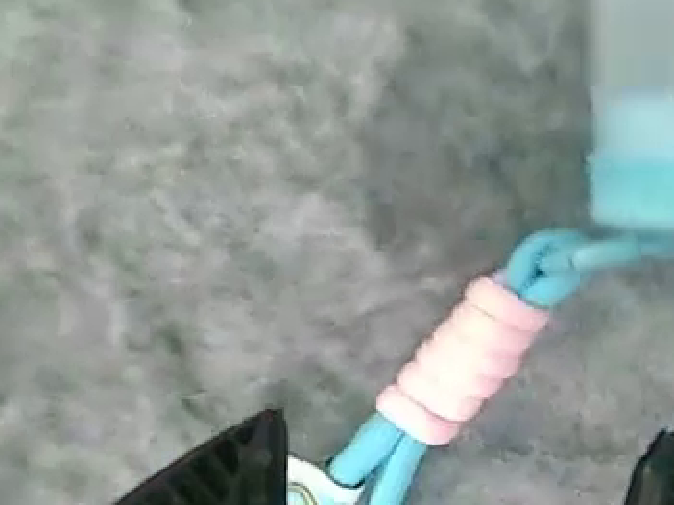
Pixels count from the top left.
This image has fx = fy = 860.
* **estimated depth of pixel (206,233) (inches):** 6.3
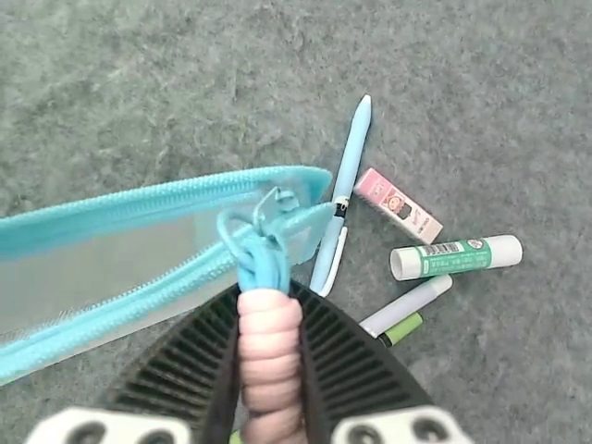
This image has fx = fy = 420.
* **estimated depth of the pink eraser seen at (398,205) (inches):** 10.1
